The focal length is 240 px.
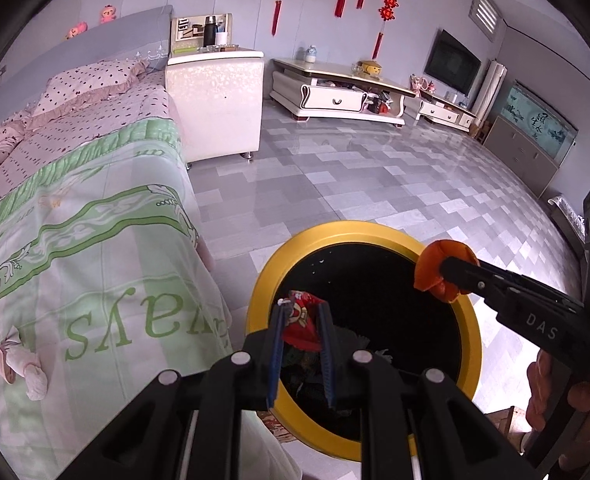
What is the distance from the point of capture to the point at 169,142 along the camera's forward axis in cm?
47.3

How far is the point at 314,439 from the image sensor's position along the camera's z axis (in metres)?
0.13

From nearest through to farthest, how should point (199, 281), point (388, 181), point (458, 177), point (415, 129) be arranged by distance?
point (199, 281), point (388, 181), point (458, 177), point (415, 129)

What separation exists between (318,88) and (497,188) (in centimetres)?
218.5

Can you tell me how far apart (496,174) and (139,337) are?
146.81 inches

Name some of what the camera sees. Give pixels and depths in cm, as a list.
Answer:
- red crumpled wrapper [303, 323]: 11.4 cm
- low white TV cabinet [338, 90]: 163.4 cm
- peel [431, 261]: 16.3 cm
- white nightstand [216, 106]: 94.4 cm

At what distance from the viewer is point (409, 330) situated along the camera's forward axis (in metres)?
0.30

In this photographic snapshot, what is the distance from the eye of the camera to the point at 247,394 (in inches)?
2.40

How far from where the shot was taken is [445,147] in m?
2.24

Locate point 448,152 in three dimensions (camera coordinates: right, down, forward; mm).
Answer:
(1703, -1000, 2131)

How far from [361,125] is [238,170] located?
1.39m

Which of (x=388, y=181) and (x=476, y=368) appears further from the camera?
(x=388, y=181)

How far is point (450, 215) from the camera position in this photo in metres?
1.26

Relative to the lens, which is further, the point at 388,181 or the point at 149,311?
the point at 388,181

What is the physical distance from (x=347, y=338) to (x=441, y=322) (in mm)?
259

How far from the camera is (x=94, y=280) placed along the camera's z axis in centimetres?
20.5

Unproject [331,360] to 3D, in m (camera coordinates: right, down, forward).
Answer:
(0.012, 0.041, 0.074)

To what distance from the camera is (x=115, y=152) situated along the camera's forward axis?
15.21 inches
